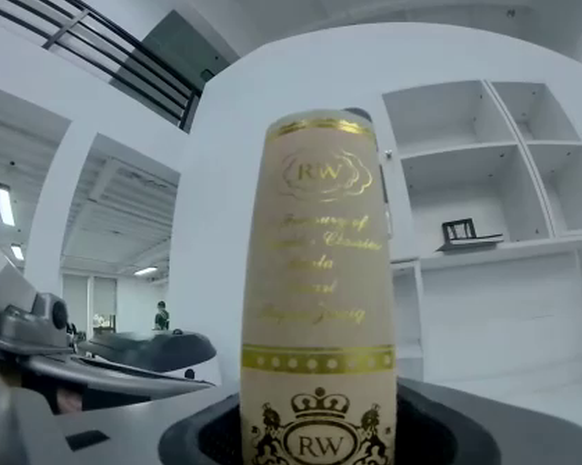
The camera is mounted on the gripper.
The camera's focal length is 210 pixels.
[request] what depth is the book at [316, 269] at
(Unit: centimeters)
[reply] 6.5 cm.
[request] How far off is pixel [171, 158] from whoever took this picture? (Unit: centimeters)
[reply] 187.2 cm.
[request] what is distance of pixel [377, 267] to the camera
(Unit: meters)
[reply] 0.069 m.
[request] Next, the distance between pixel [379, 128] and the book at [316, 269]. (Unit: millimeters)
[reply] 739 mm.
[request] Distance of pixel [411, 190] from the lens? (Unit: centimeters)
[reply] 74.2 cm.
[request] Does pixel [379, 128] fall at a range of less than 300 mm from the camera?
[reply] No.
